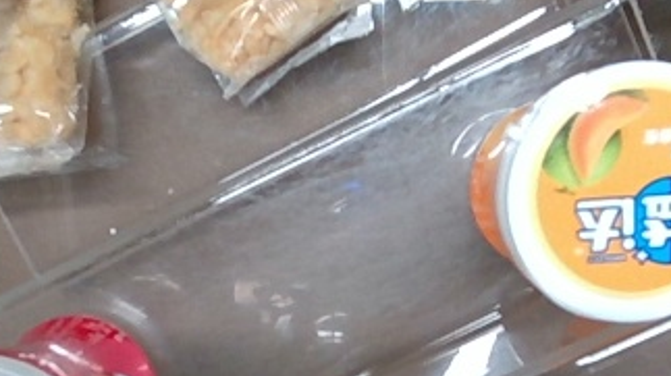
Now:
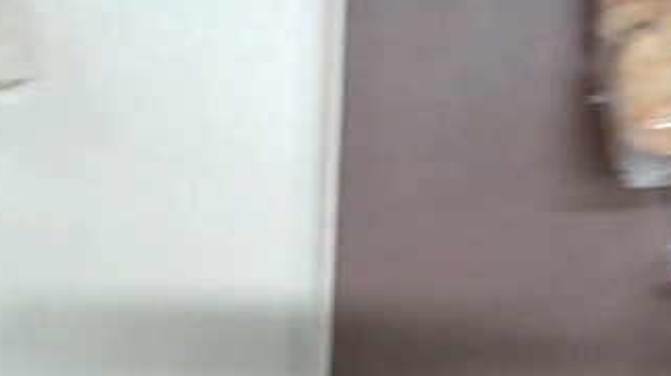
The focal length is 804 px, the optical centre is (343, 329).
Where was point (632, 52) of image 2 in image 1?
out of view
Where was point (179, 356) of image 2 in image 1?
out of view
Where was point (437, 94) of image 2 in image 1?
out of view
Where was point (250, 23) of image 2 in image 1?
out of view
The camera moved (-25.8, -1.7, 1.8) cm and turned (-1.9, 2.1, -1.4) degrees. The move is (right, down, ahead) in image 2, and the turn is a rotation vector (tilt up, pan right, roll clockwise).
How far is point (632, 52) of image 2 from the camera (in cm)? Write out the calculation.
Match in image 1: out of view, so can't triangulate
Depth ≈ 26.0 cm
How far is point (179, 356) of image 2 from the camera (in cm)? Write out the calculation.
Match in image 1: out of view, so can't triangulate
Depth ≈ 32.7 cm
